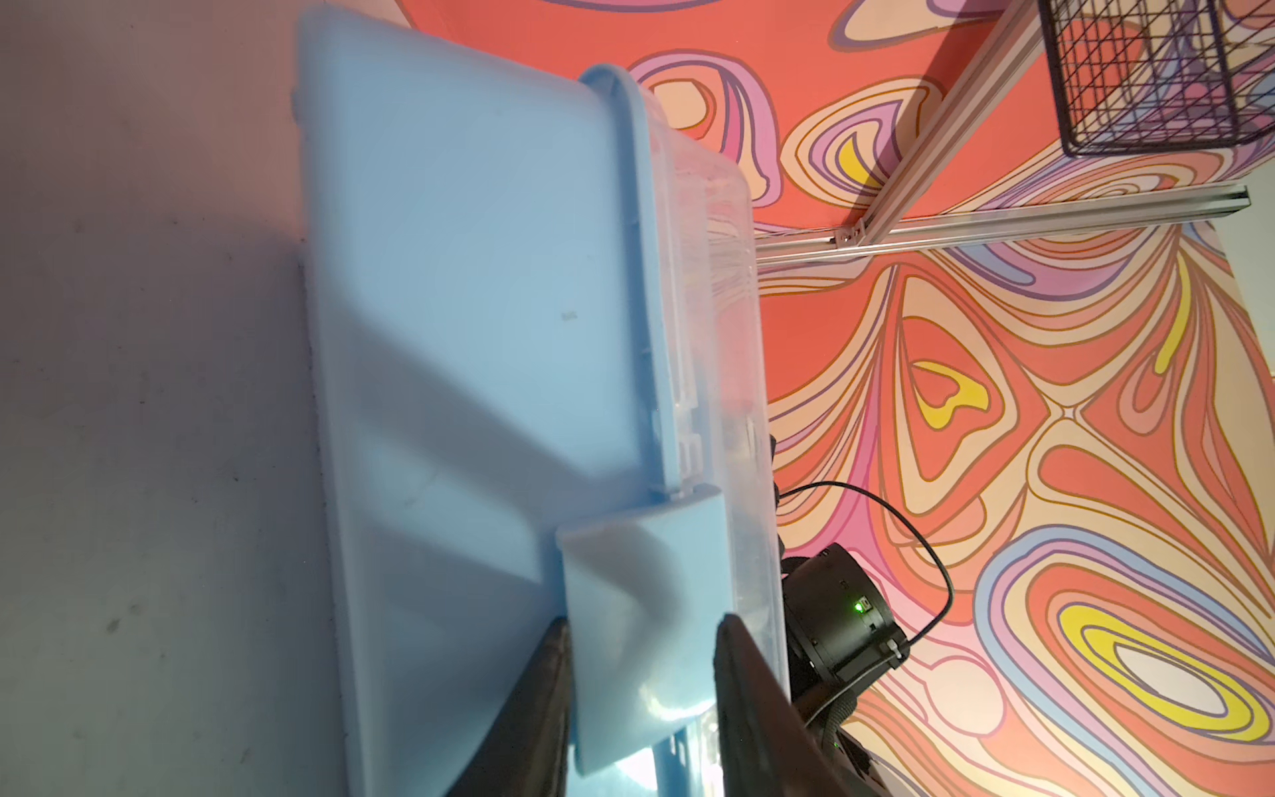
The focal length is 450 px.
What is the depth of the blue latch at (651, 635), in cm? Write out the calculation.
Actual span ≈ 4.8 cm
Endpoints: (640, 510), (661, 739)
Span in pixels = sqrt((661 - 640)^2 + (739 - 510)^2) = 230 px
Distance from the camera = focal length * actual span / span in pixels = 450 * 4.8 / 230 = 9.4 cm
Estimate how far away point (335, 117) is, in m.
0.078
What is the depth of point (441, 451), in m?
0.085
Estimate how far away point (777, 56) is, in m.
0.395
